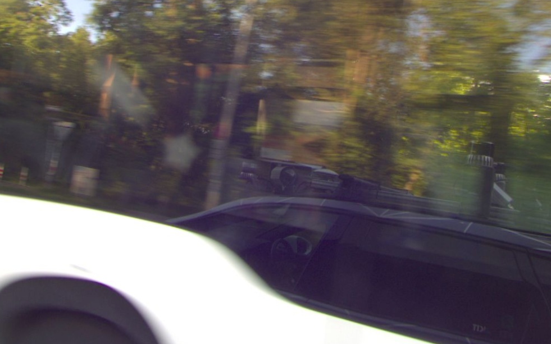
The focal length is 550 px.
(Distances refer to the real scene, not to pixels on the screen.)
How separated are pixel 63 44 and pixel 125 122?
1.08 feet

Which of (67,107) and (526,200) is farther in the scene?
(67,107)

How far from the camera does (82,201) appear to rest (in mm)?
2121

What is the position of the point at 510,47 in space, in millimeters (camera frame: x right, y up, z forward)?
(483, 248, 1166)

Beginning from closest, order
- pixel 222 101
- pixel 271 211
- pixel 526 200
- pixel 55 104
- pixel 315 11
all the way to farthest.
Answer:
pixel 526 200, pixel 315 11, pixel 55 104, pixel 271 211, pixel 222 101

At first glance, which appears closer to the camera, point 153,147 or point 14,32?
point 14,32

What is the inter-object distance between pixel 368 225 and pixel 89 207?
149 centimetres

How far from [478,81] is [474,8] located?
0.14m

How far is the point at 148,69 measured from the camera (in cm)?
222

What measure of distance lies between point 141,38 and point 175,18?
25 centimetres

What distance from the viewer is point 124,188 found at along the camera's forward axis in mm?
2280

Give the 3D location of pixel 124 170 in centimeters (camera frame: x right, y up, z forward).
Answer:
(-61, 0, 220)

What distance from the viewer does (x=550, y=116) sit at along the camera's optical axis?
1120 millimetres

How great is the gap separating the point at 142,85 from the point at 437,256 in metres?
1.53

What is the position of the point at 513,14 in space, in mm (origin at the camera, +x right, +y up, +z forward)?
(478, 307, 1140)

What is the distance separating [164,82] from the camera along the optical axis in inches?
90.5

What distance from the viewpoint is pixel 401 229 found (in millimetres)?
1819

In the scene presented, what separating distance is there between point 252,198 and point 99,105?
28.1 inches

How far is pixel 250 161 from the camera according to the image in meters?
1.62

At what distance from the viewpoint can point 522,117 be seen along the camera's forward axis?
1.14 m

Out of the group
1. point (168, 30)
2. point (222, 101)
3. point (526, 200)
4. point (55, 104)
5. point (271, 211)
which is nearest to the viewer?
point (526, 200)

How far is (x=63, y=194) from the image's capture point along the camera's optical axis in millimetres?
2054

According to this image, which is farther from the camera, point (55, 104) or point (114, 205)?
point (114, 205)
